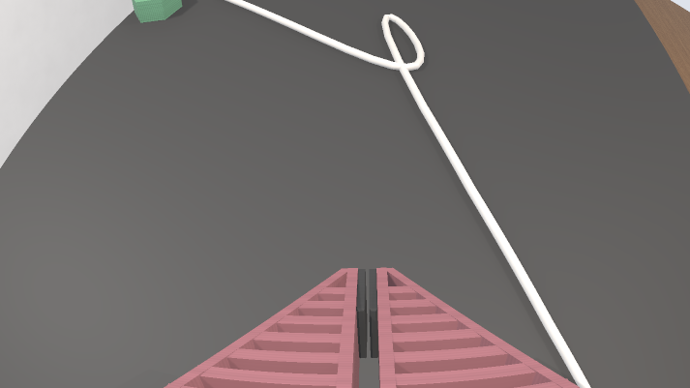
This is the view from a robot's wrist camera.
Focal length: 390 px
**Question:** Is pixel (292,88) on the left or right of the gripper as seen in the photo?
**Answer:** Left, that's it.

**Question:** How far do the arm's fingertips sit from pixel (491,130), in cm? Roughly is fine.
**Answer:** That's about 18 centimeters.

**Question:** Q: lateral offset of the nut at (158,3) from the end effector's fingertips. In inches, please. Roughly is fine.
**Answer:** My estimate is 7 inches to the left.

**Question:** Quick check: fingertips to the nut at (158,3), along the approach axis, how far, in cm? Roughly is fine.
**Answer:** Still 20 centimeters.

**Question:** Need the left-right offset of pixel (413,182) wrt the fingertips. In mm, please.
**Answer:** 24 millimeters to the right, more or less.

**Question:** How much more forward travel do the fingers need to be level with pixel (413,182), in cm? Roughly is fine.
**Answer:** It's 11 centimeters.

